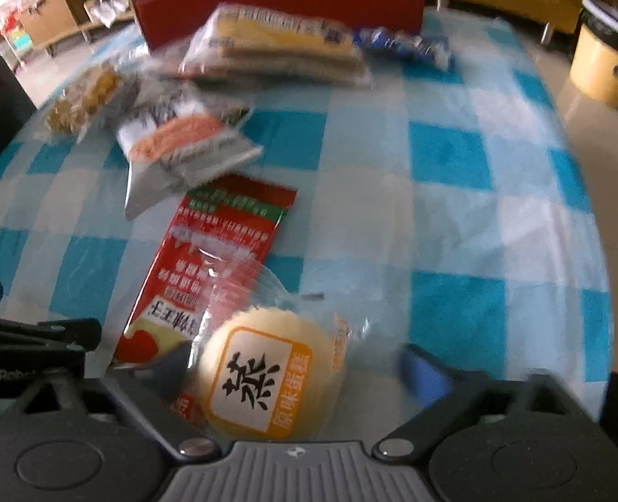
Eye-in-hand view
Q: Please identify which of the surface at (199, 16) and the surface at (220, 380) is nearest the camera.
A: The surface at (220, 380) is nearer.
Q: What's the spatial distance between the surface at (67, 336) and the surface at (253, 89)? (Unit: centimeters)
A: ~21.0 centimetres
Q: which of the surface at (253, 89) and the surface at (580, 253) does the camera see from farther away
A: That would be the surface at (253, 89).
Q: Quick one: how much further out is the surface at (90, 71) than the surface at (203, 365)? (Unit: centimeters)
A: My estimate is 13.8 centimetres.
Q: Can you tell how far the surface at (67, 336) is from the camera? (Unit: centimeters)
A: Somewhere near 11.6 centimetres.
